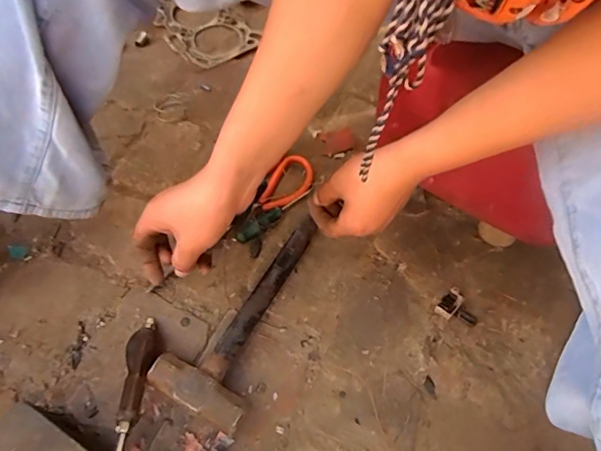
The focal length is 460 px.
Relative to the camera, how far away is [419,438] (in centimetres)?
46.4

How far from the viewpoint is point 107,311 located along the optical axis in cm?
51.5

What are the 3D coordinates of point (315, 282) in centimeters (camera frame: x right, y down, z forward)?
(1.7, 6.7, 54.2)

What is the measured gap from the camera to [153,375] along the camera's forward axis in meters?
0.446

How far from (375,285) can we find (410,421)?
6.17 inches

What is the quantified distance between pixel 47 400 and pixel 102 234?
0.642 ft

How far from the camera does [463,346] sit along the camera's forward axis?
0.519 m

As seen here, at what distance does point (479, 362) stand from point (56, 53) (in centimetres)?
50.7

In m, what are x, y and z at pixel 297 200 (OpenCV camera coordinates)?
(-0.004, -0.032, 0.601)

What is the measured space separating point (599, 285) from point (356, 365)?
0.275m

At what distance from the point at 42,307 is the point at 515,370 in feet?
1.731

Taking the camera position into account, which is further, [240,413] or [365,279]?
[365,279]

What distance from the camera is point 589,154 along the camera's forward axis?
0.325 meters

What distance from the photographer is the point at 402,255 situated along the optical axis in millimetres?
580

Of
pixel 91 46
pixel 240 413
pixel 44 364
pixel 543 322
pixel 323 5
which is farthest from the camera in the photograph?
pixel 543 322

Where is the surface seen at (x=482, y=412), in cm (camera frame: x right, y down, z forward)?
(19.0, 19.6, 48.4)

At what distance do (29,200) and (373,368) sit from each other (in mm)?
390

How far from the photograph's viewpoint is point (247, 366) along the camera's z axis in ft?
1.604

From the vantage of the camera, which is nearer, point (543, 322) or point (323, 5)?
point (323, 5)

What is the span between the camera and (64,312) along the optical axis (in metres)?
0.513

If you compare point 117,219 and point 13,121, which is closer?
point 13,121

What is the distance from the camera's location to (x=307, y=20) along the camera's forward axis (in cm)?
33.1

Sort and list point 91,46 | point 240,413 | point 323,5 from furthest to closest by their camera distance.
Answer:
point 240,413 → point 91,46 → point 323,5
